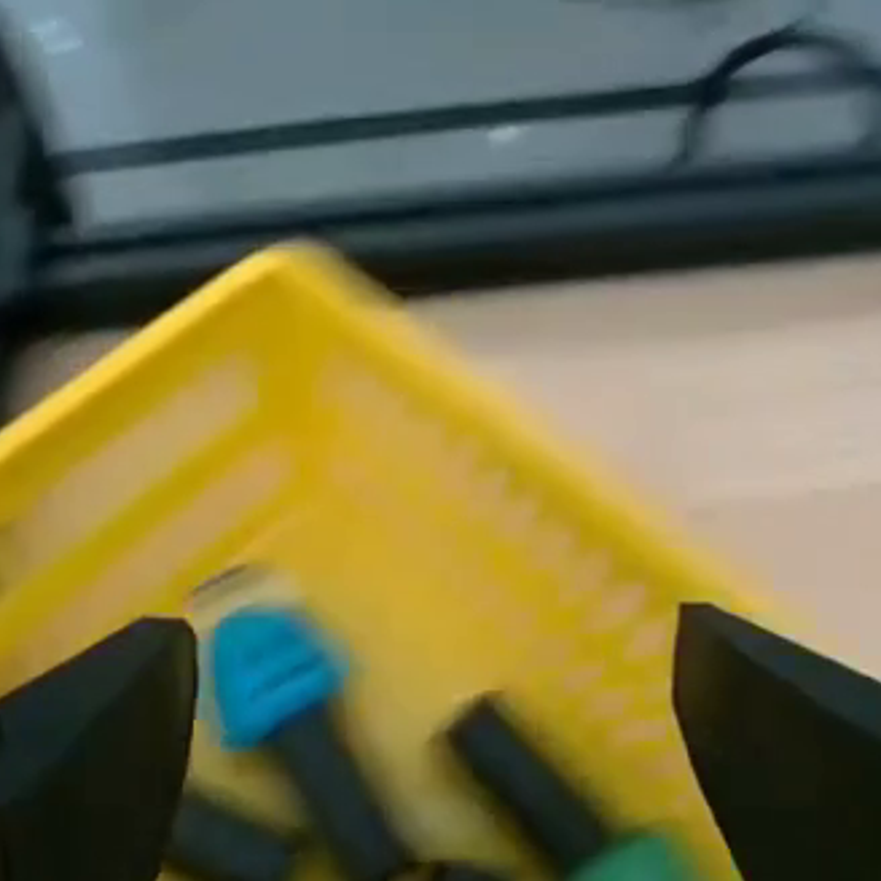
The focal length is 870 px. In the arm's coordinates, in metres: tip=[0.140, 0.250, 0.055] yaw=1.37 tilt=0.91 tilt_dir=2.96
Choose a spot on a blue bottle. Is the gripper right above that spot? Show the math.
Blue bottle: pixel (286, 694)
Going straight down, the gripper lands at: (413, 763)
Error right in the picture ≈ -0.022 m
Error up in the picture ≈ 0.009 m
Picture right, in the arm's axes = (cos(yaw), sin(yaw)) = (cos(1.37), sin(1.37)) = (0.199, 0.980)
Picture up, in the arm's axes = (-sin(yaw), cos(yaw)) = (-0.980, 0.199)
Move = error right × picture right + error up × picture up = -0.022 × (0.199, 0.980) + 0.009 × (-0.980, 0.199) = (-0.013, -0.020) m
Goal = tip + move = (0.140, 0.250) + (-0.013, -0.020) = (0.127, 0.230) m
Distance to move = √((-0.013)² + (-0.020)²) = 0.024 m
Lined up (within 0.02 m)? 0.024 ≥ 0.02, so no
